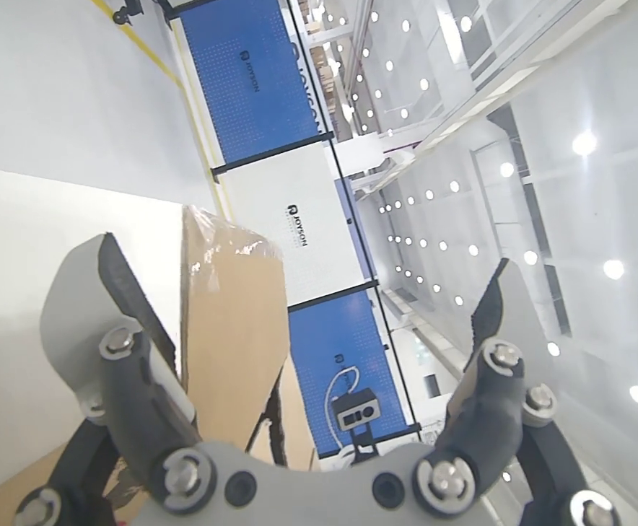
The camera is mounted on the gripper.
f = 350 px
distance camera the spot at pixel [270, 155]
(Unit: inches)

116.6

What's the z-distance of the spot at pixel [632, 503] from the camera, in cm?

417.8

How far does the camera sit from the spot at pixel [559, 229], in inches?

179.2

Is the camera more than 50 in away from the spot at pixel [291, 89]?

yes

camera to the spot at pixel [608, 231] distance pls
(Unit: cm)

396.5

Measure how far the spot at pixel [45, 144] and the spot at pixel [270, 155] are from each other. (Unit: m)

1.945

